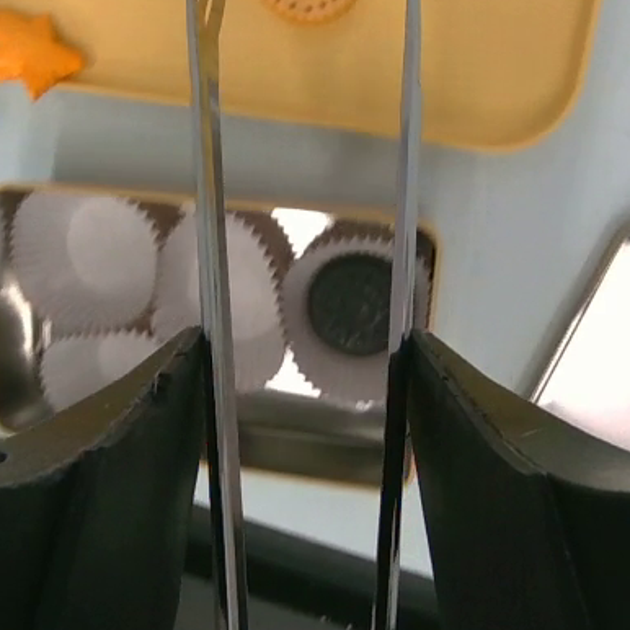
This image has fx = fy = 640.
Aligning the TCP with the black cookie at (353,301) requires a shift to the right.
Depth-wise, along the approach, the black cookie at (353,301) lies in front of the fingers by 3.3 inches.
